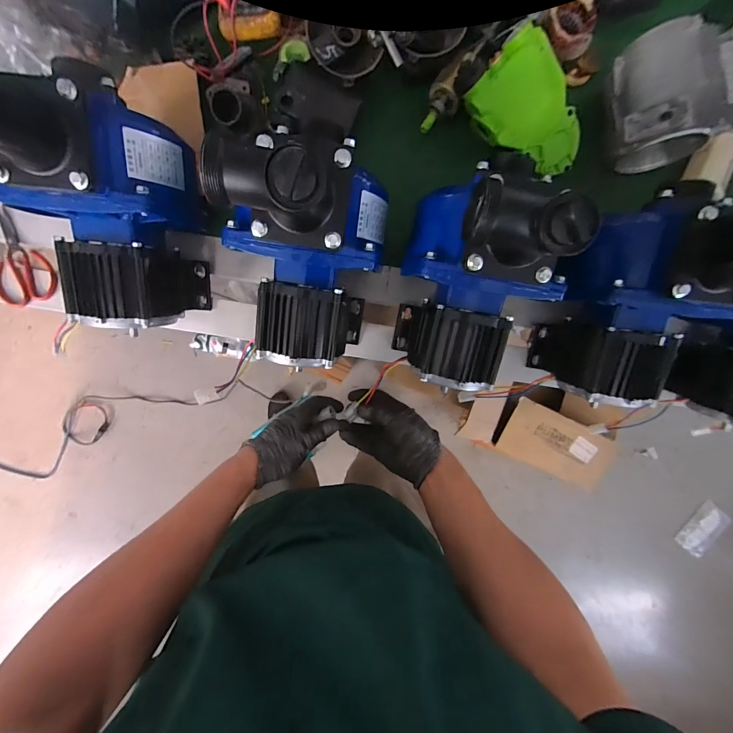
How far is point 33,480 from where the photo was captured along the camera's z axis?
1.259m

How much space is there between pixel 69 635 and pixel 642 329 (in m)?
0.727

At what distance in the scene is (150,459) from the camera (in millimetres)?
1314

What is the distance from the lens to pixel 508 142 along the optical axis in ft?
1.754

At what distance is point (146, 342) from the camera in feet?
4.208

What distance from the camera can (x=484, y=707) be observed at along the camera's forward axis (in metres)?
0.193

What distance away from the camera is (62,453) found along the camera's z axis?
127.9 centimetres

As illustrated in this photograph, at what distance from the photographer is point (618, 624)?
4.551ft

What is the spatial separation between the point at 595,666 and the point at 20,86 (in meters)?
0.710

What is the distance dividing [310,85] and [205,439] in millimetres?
1242

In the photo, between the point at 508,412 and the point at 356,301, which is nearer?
the point at 356,301

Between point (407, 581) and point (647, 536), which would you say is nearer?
point (407, 581)

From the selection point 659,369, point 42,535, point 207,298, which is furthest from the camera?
point 42,535

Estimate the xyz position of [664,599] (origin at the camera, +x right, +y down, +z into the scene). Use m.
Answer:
(1.207, 0.942, 1.378)

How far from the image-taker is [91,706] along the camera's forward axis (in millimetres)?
256

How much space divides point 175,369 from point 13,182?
40.45 inches

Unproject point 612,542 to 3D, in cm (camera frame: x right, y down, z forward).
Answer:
(97.6, 70.0, 135.3)

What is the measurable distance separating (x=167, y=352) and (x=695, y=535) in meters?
2.168

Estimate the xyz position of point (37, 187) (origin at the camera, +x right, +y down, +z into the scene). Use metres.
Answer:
(-0.349, -0.189, 0.361)

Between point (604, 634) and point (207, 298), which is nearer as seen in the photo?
point (207, 298)

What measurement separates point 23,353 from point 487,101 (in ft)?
5.452

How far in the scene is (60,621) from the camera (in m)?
0.269

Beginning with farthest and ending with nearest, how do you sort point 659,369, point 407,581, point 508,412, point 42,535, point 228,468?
point 42,535 > point 508,412 > point 659,369 > point 228,468 > point 407,581
